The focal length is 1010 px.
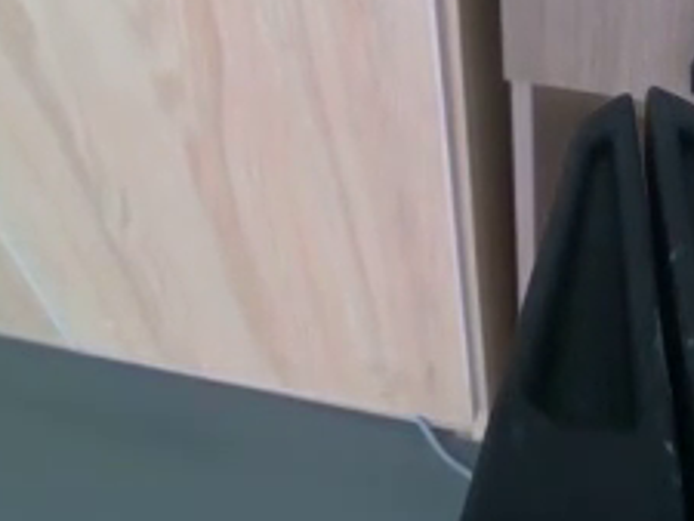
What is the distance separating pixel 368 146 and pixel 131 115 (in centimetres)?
18.5

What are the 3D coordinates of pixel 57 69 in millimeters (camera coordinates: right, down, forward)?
(-207, -142, 774)

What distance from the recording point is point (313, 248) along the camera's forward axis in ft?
2.818

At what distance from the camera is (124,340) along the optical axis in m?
1.095

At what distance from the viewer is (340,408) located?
3.753ft

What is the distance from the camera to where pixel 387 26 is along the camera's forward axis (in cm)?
64.0

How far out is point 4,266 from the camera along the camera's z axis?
41.40 inches

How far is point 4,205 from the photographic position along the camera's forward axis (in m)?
0.949

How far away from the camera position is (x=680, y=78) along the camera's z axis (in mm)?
614

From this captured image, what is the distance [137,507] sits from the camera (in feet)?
3.655

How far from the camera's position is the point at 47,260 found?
39.60 inches

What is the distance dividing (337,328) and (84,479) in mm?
360

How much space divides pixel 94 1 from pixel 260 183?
187 mm

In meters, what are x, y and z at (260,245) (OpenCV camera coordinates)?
(-0.068, -0.014, 0.877)

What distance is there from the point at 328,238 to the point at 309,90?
16.9cm

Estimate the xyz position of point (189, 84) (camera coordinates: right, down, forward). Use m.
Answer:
(-0.109, -0.127, 0.741)

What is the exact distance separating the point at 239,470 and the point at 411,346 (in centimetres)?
28.2

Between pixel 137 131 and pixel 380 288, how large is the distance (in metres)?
0.239
